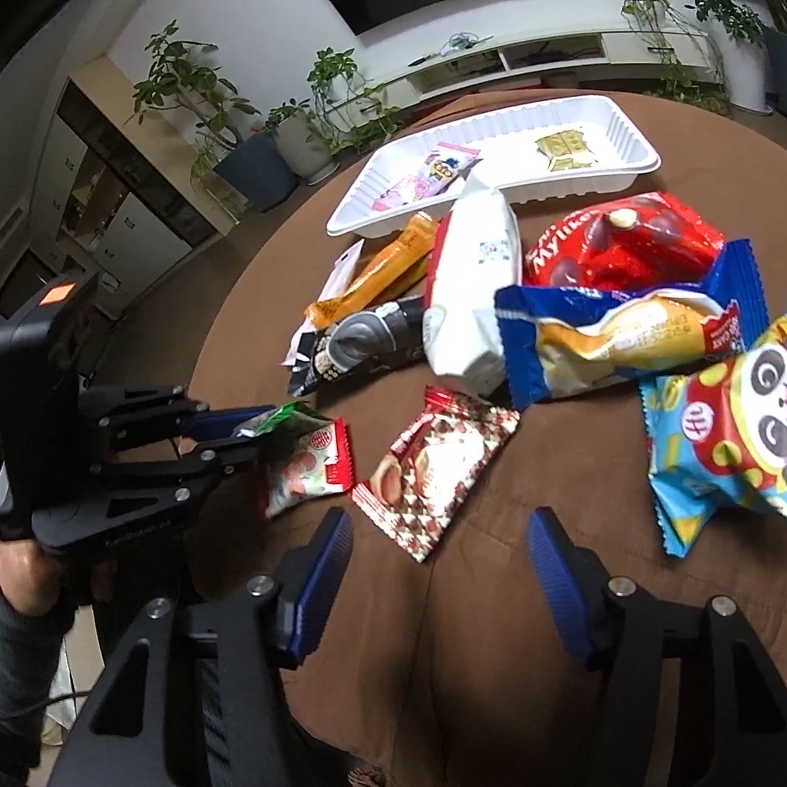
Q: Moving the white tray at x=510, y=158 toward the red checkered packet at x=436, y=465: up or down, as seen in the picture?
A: down
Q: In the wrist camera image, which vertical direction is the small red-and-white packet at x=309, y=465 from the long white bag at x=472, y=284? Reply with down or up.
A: down
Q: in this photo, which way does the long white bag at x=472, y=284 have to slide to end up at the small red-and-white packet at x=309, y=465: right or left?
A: left
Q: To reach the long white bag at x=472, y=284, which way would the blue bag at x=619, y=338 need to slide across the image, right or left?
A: left
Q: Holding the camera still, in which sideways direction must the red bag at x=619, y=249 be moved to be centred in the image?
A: left
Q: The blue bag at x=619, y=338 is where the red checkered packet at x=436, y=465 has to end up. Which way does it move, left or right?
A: right
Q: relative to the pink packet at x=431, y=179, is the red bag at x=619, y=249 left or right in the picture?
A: right
